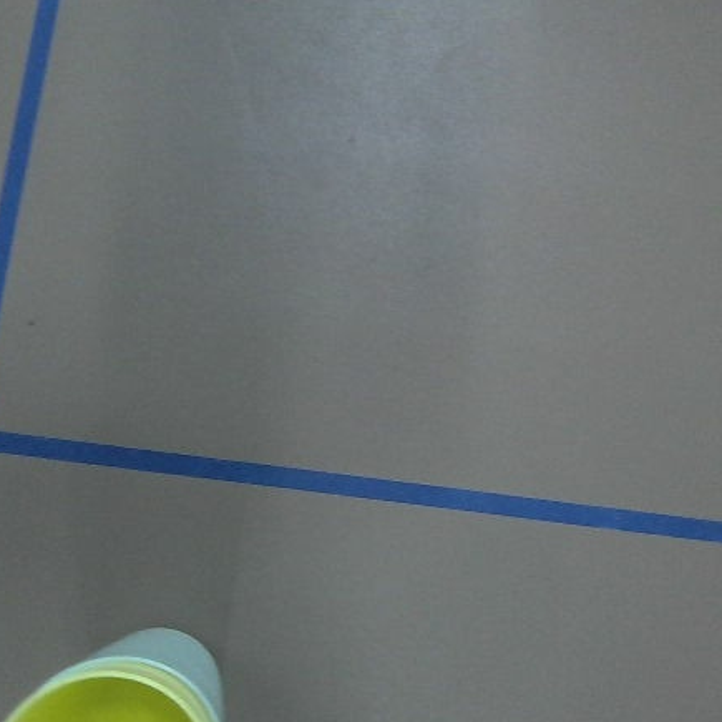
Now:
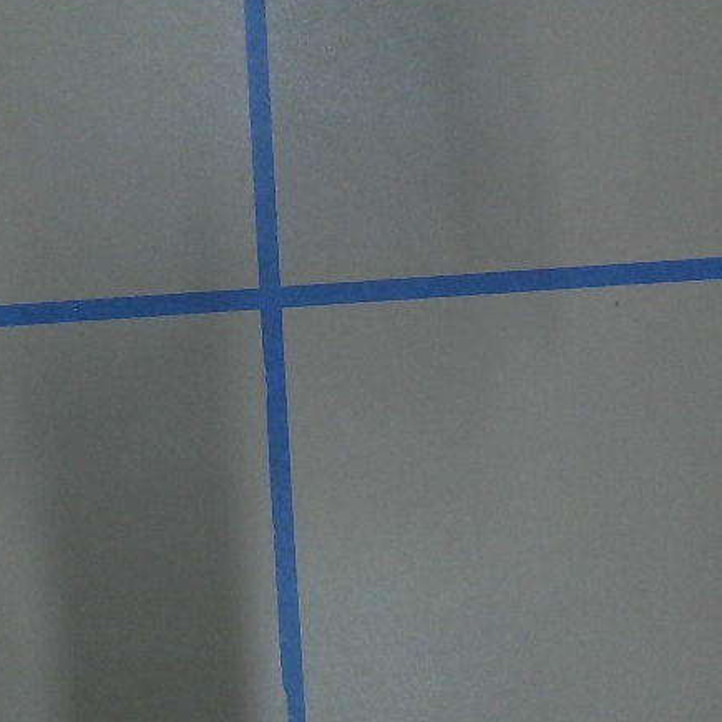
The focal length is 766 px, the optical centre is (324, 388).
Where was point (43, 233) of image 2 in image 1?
[601, 436]
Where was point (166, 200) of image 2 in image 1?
out of view
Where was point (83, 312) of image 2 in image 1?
[627, 522]
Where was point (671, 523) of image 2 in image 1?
out of view
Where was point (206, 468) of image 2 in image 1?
[720, 698]
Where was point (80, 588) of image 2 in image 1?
out of view
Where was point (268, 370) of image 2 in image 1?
out of view
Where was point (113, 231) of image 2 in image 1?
[669, 448]
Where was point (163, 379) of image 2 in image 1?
[693, 602]
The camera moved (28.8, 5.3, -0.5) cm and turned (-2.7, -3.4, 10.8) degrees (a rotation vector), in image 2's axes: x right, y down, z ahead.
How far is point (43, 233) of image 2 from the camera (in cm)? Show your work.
Same point in image 1: (601, 436)
Lens distortion: small
Without the rotation = (601, 436) rotated by (2.7, 3.4, -10.8) degrees = (654, 342)
Parallax in x = 654 - 43 = 611 px
Pixels from centre = 654 - 324 = 330 px
Depth = (focal length * move right - pixels from centre * move ahead) / parallax = (766 * 28.8 - 330 * (-0.5)) / 611 = (22060.8 - (-165)) / 611 = 22225.8 / 611 = 36.4 cm
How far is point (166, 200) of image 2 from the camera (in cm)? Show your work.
Same point in image 1: out of view, so can't triangulate
Depth ≈ 36.2 cm
